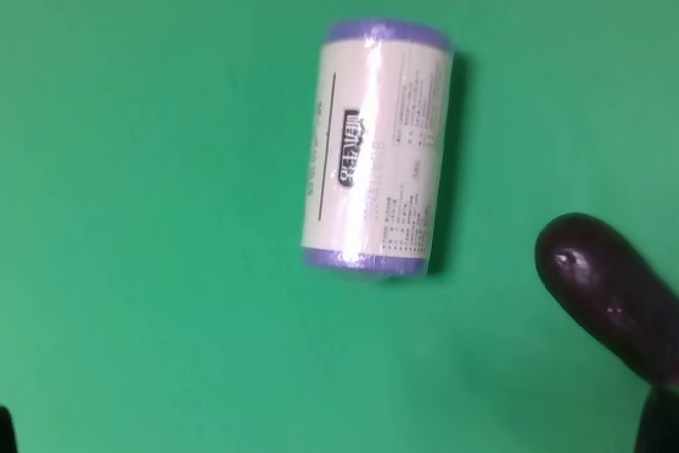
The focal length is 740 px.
Can I get the width of the whitish printed label?
(A) 10.5cm (B) 6.0cm
Answer: (B)
please estimate depth for the green cloth
(A) 22.3cm (B) 12.2cm (C) 40.7cm
Answer: (C)
How far does the whitish printed label lie from the point of view of this shot?
(A) 33.4cm (B) 16.3cm
Answer: (A)
